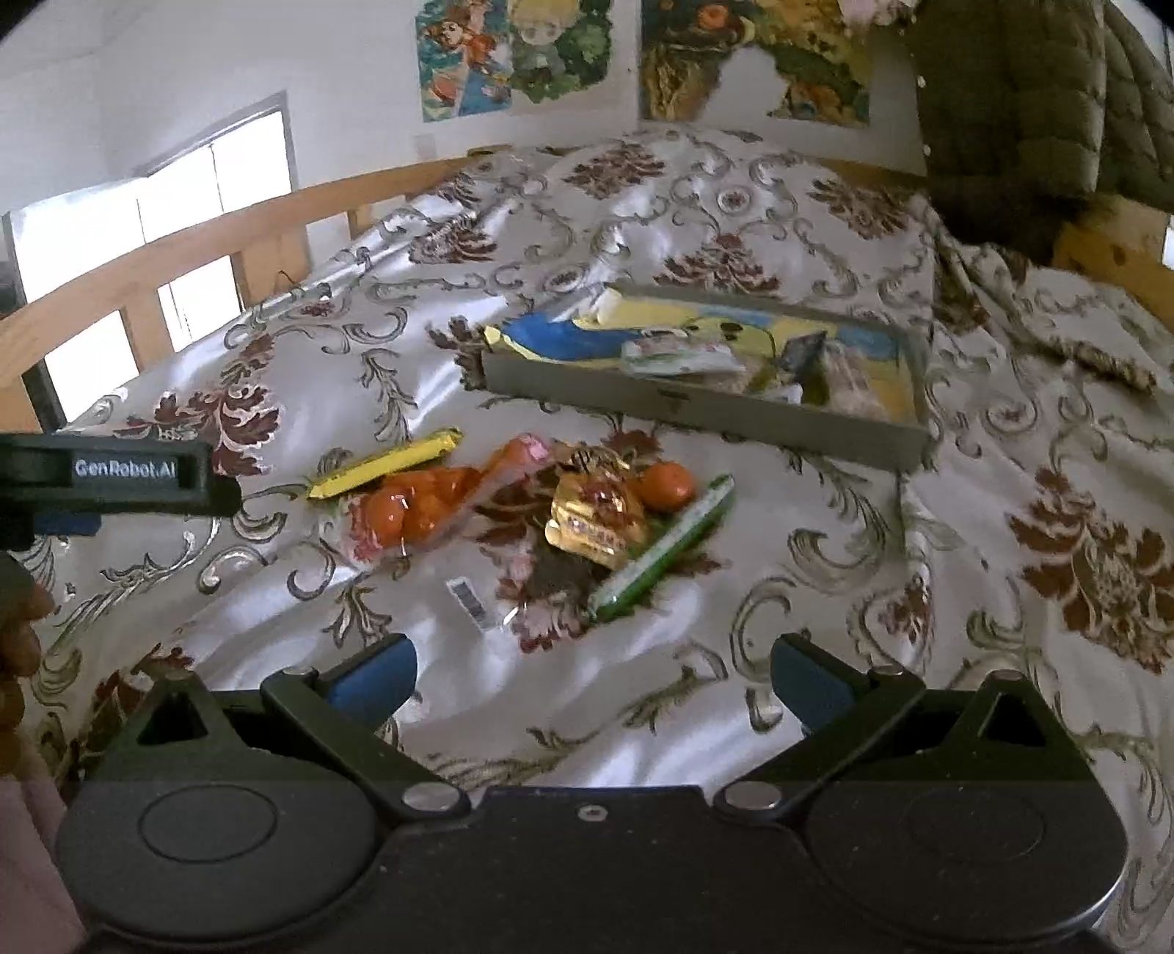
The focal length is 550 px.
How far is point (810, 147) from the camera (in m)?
0.985
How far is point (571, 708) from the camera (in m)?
0.220
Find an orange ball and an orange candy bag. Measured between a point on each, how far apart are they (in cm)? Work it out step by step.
Orange ball: at (665, 485), depth: about 33.8 cm
Orange candy bag: at (423, 507), depth: about 29.1 cm
Gap across the image: about 13.8 cm
Depth gap = 33.8 - 29.1 = 4.7 cm
Distance = sqrt(gap across the image^2 + depth gap^2) = sqrt(13.8^2 + 4.7^2) = 14.6 cm
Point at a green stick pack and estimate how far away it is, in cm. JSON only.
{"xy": [665, 547], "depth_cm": 29.8}
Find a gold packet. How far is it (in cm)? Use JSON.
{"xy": [595, 511], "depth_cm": 31.2}
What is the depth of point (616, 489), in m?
0.330
